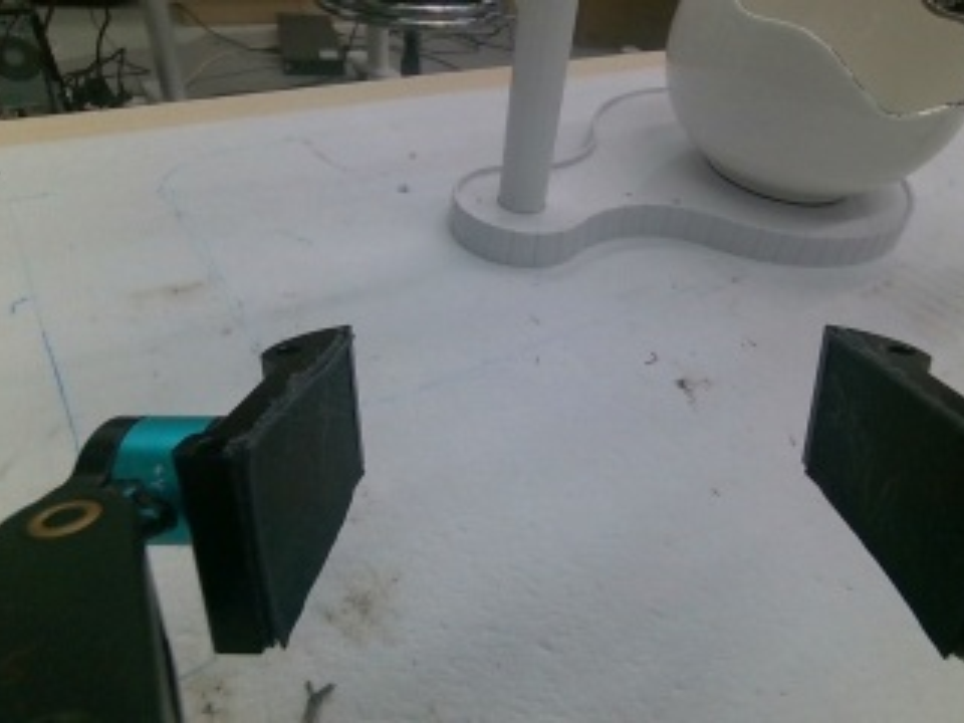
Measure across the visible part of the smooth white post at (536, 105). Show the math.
Actual span ≈ 1.8 cm
Edges: (511, 103), (559, 108)
Apparent span = √((559 - 511)² + (108 - 103)²) = 48 px
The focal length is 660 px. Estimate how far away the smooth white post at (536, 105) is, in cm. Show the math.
Depth = focal length · actual span / apparent span = 660 · 1.8 / 48 = 24.8 cm
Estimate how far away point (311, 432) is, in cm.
8.6
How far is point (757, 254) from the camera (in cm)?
29.3
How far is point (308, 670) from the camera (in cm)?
14.0
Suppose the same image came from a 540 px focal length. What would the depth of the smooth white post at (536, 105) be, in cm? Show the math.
Depth = focal length · actual span / apparent span = 540 · 1.8 / 48 = 20.2 cm
